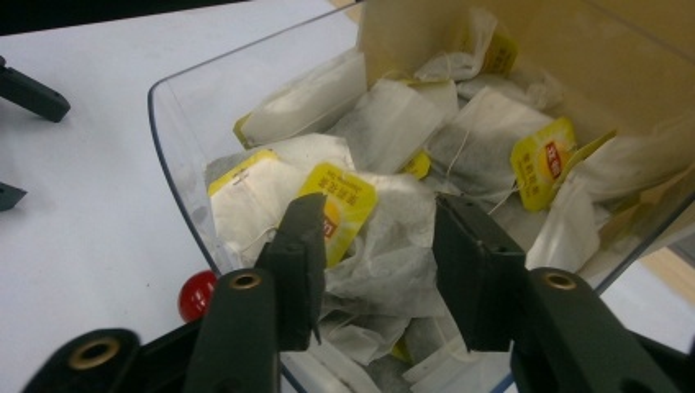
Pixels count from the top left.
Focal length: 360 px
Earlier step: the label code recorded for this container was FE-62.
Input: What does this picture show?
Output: It shows my dark gripper held open over a clear container of tea bags with yellow tags.
Input: Find the distance between the yellow tag at (341, 210) and the camera. In centimeters, please.
Output: 11.9
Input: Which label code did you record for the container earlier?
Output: The label code I recorded was FE-62.
Input: Depth comparison between pixel (672, 153) and pixel (109, 223): which is farther?
Output: pixel (109, 223)
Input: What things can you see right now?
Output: Tea bags, yellow tags, a clear container, a red round object, dark gripper fingers, a white surface.
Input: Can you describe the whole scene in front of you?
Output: A clear plastic container full of tea bags with yellow paper tags sits on a white surface. My two dark gripper fingers reach over it from the bottom of the view. A shiny red round object is beside the container, and some dark objects are at the left edge.
